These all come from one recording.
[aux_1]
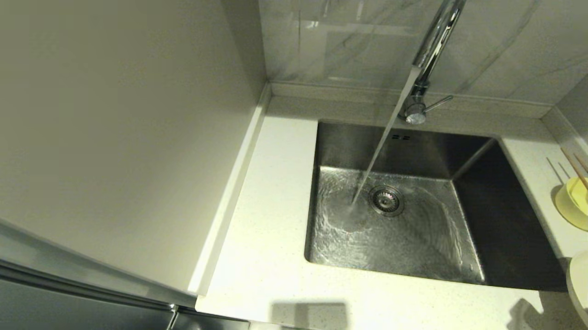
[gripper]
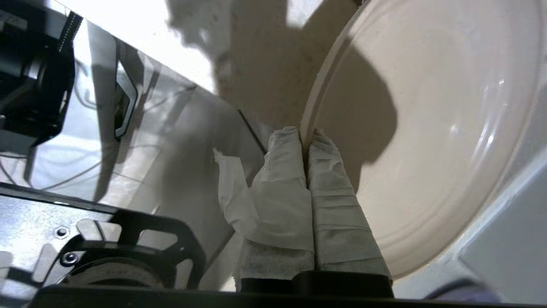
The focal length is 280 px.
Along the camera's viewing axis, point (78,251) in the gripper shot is 23.1 cm out.
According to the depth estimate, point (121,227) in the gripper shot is 24.5 cm from the camera.
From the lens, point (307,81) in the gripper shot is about 19.5 cm away.
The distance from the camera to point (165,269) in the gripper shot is 27.1 cm.
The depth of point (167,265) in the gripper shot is 27.1 cm.
